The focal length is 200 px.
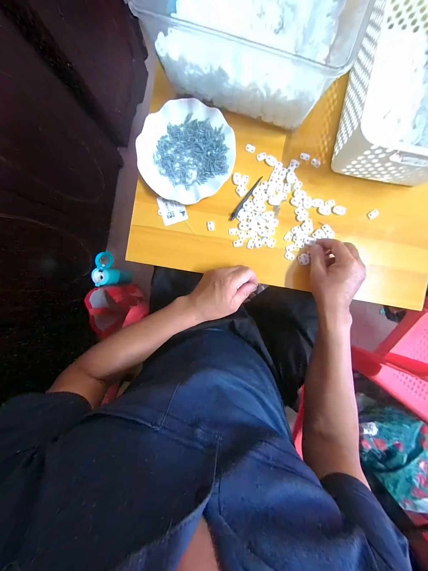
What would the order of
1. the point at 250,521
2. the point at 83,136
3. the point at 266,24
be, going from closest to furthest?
the point at 250,521, the point at 266,24, the point at 83,136

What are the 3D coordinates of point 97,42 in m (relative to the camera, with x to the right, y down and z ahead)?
(-0.316, -0.658, 0.542)

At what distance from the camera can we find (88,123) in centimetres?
64.3

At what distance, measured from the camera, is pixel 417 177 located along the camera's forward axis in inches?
13.44

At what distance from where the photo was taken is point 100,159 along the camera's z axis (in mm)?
720

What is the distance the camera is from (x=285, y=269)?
0.40 meters

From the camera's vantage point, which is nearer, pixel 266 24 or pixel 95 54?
pixel 266 24

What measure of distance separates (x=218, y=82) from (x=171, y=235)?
26.4 cm

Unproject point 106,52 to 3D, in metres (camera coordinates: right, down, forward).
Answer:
(-0.306, -0.664, 0.571)

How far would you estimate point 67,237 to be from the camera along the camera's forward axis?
68.1 cm

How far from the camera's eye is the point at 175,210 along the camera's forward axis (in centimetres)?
40.4

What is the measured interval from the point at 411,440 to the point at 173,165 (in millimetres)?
989

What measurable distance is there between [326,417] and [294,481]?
0.509ft

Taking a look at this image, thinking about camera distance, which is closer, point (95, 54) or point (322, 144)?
point (322, 144)

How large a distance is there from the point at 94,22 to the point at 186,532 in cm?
97.2

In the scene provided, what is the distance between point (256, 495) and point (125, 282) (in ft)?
2.69

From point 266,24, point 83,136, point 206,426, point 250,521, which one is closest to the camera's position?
point 250,521

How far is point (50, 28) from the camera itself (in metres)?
0.46

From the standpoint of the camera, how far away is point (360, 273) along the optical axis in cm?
32.2

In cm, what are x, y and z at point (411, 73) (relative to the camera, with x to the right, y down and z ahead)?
(36.1, -38.7, 36.6)

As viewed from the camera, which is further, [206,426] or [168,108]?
[168,108]

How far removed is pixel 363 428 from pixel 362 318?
46.4 centimetres

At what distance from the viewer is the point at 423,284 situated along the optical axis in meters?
0.39
